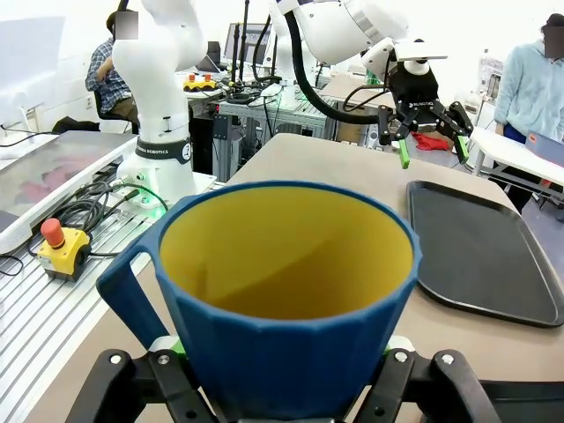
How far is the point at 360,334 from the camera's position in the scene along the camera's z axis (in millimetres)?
65

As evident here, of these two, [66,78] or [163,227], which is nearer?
[163,227]

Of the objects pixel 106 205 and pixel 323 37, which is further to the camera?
pixel 106 205

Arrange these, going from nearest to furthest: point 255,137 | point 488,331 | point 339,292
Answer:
point 339,292, point 488,331, point 255,137

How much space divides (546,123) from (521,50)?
0.428m

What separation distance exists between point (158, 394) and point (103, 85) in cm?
266.2

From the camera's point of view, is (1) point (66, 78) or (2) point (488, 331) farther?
(1) point (66, 78)

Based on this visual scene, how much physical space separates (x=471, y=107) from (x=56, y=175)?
15.205ft

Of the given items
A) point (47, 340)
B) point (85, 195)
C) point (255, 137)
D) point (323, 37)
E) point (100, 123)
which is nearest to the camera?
point (47, 340)

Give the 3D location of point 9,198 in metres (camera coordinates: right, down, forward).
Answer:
(-0.658, -0.049, 0.557)

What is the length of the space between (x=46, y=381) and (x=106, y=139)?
795mm

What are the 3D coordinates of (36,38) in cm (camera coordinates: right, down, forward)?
(-87.7, -64.3, 74.1)

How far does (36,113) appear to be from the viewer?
78.05 inches

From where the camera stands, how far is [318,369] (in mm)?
67

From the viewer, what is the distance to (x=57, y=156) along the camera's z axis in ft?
2.534

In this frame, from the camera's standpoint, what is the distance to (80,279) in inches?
18.90

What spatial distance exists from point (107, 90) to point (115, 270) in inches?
102.58

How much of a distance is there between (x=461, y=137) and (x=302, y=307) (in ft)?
1.348

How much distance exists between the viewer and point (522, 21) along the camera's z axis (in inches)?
112.16

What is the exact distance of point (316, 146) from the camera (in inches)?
28.82

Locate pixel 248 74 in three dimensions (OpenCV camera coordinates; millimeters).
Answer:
(-282, -1196, 2437)

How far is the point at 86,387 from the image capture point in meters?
0.076

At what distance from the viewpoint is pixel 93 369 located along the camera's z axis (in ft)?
0.273
